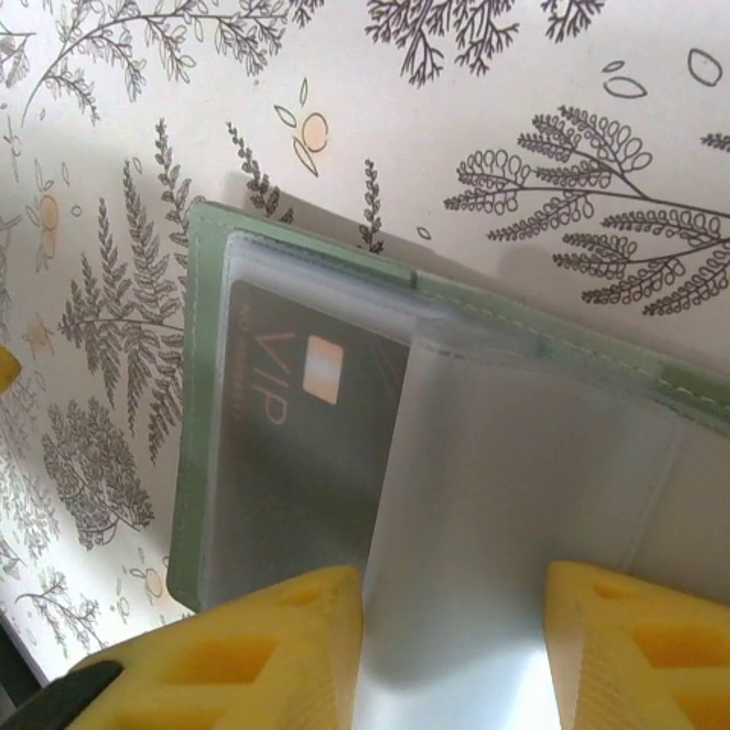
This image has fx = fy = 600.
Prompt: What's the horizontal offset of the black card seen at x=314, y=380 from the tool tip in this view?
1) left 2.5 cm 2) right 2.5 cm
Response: 1) left 2.5 cm

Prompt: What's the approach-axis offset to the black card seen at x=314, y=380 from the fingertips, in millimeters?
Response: 28 mm.

